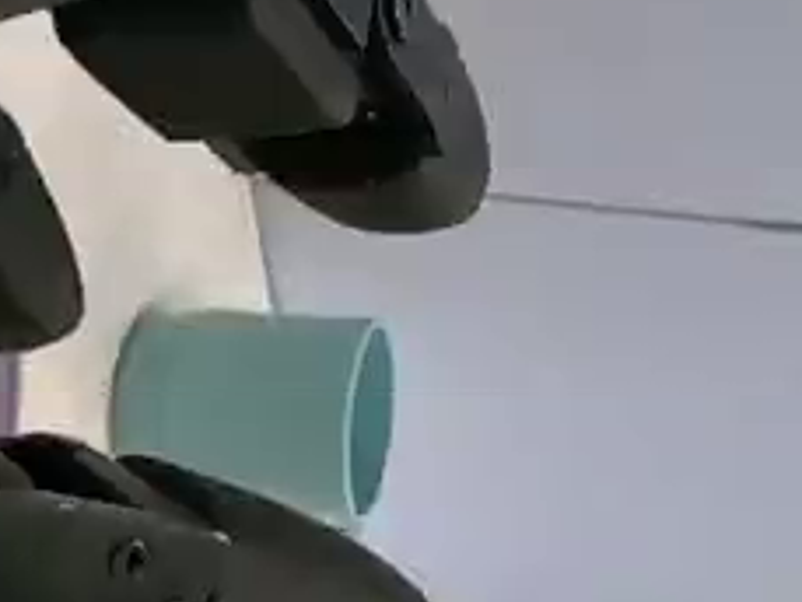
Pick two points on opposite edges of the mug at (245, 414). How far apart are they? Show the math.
True span: about 11.2 cm
Endpoints: (109, 402), (391, 428)
Apparent span = sqrt((391 - 109)^2 + (428 - 402)^2) = 283 px
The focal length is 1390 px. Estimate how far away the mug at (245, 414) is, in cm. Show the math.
Depth = focal length * true span / apparent span = 1390 * 11.2 / 283 = 55.0 cm
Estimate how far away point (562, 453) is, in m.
0.677
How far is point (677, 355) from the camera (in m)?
0.611
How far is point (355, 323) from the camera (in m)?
0.518
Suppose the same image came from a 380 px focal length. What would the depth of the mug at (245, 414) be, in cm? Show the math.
Depth = focal length * true span / apparent span = 380 * 11.2 / 283 = 15.0 cm
